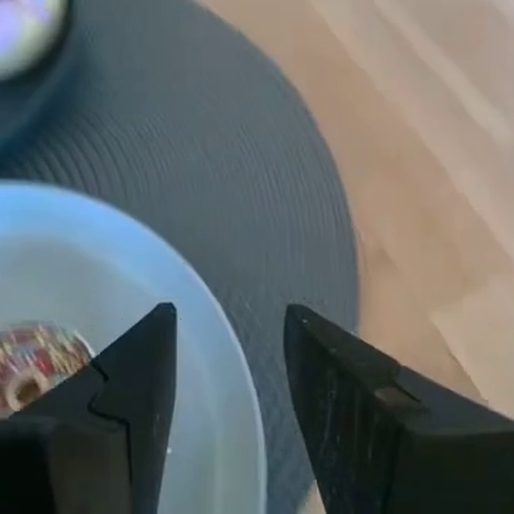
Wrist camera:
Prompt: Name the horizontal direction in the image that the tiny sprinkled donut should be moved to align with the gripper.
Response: right

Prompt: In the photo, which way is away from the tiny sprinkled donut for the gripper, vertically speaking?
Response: up

